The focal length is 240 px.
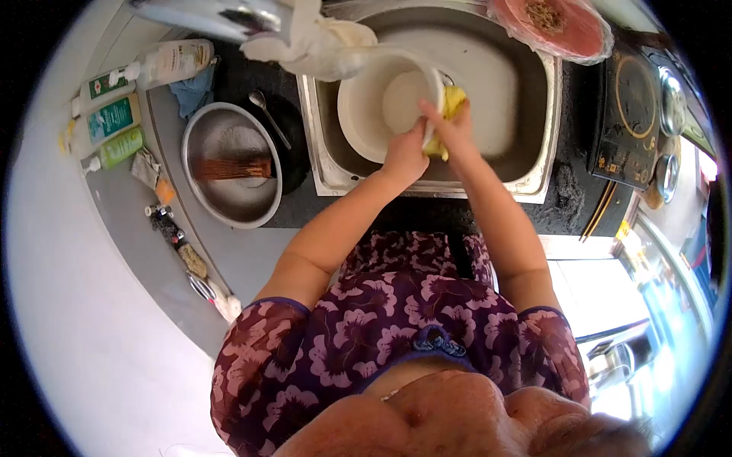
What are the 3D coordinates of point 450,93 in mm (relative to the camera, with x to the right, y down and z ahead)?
(144, -246, 340)

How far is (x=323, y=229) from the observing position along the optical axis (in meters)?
0.359

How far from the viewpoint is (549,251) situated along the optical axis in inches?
49.26

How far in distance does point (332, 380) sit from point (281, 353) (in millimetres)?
51

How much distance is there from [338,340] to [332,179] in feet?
1.174

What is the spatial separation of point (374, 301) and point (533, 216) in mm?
443

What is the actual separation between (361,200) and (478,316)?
0.797ft

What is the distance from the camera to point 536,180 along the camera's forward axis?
1.299ft

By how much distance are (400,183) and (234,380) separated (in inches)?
13.42

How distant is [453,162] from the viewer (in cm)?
33.0

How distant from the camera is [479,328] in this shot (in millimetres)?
204

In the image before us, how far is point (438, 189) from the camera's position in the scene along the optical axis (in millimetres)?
455

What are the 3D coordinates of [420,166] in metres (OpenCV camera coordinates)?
(0.084, -0.108, 0.363)

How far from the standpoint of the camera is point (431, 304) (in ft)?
0.820

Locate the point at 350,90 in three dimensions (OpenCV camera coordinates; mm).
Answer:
(-37, -298, 425)

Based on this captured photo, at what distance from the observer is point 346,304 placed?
24.5 centimetres

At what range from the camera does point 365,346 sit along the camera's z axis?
20.3 cm
